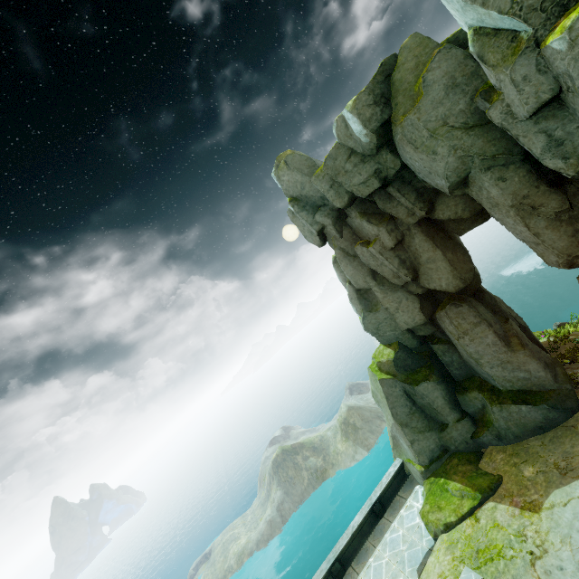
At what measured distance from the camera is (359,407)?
5019cm

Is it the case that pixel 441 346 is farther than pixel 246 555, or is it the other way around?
pixel 246 555

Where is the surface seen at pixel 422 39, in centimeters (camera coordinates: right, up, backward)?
(455, 853, -988)

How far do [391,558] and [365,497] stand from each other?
97.8 feet

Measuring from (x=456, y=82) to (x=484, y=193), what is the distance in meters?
3.49

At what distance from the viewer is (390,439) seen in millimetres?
19359

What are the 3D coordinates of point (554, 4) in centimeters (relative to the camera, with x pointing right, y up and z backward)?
(513, 554, -562)

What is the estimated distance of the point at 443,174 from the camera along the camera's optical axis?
9.50 m

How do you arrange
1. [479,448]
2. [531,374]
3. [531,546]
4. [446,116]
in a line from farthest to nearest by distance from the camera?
[479,448] → [531,374] → [531,546] → [446,116]

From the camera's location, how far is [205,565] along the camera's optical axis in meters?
51.0

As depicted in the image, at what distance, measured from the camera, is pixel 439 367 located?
17719 millimetres

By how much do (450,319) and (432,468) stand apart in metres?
8.30

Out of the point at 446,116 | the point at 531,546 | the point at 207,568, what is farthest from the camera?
the point at 207,568

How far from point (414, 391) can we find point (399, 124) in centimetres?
1395

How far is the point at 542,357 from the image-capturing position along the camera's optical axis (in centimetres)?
1387

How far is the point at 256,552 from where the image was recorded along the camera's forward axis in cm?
4372

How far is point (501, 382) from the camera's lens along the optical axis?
14.4 meters

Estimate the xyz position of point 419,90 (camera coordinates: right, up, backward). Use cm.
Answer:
(425, 650, -948)

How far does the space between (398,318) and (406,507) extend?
10.5 m

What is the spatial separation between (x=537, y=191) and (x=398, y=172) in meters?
5.02

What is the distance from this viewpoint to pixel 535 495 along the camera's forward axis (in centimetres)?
1135

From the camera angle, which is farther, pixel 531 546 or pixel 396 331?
pixel 396 331
